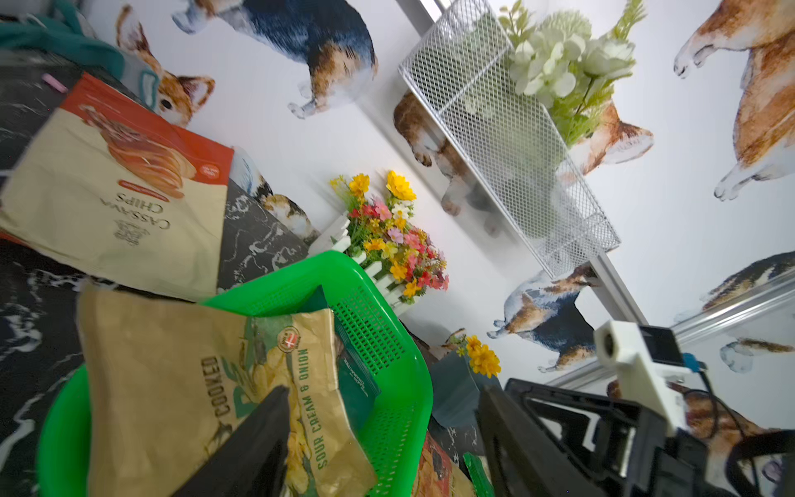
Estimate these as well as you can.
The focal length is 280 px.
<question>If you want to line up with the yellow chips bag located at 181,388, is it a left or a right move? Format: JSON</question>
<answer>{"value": "left"}</answer>
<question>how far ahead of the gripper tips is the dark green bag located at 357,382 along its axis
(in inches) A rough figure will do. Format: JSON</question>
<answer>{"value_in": 9}</answer>
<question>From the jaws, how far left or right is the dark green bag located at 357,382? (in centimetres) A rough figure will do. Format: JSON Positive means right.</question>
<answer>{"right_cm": -5}</answer>
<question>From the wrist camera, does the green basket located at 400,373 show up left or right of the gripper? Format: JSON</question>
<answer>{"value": "right"}</answer>
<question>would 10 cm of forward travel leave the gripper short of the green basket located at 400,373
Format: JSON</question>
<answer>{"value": true}</answer>
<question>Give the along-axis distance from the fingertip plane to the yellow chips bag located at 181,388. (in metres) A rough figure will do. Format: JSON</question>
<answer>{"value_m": 0.07}</answer>
